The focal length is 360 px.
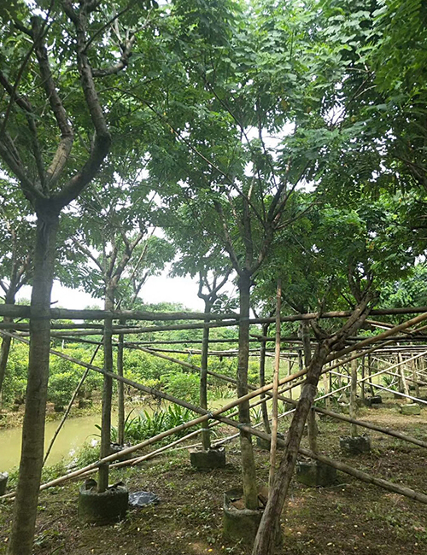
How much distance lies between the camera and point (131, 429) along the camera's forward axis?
8.45m

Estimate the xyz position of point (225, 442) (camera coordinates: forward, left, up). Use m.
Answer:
(8.03, -0.26, -3.71)

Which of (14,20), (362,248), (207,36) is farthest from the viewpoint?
(362,248)

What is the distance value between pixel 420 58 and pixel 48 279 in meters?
2.95

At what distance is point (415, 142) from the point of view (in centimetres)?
351

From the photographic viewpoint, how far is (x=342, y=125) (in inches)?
144

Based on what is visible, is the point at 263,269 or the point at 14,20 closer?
the point at 14,20

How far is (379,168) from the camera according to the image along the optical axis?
3621 mm

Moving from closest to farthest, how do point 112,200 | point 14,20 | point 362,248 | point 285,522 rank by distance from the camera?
point 14,20, point 285,522, point 362,248, point 112,200

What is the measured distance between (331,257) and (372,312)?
200 cm

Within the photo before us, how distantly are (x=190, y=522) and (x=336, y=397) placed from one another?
34.3 ft

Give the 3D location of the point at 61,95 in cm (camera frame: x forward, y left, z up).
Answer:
(344, 146, 175)

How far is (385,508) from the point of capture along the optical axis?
4.42m

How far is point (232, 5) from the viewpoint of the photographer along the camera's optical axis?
10.5 feet

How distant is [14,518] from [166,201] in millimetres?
4533

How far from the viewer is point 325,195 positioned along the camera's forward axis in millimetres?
4242

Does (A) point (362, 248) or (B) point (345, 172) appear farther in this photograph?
(A) point (362, 248)

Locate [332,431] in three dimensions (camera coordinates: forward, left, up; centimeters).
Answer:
(917, -305, -395)

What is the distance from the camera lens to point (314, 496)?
4.73 m

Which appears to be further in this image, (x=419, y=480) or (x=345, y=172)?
(x=419, y=480)

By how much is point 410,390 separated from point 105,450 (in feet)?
53.0

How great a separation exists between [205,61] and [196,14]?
16.0 inches

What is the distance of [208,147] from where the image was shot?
4.27m
